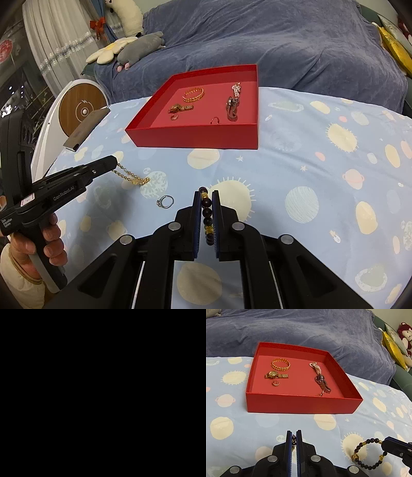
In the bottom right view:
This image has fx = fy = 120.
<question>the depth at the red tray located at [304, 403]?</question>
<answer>21.9 centimetres</answer>
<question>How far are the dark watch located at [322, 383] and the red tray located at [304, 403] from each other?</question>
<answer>12.3 centimetres</answer>
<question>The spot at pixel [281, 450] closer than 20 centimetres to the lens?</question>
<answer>yes</answer>
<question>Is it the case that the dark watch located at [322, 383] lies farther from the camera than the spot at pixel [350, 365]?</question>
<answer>no</answer>
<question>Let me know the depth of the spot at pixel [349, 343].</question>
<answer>90.3 centimetres</answer>
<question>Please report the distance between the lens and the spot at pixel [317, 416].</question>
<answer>24.8 centimetres</answer>
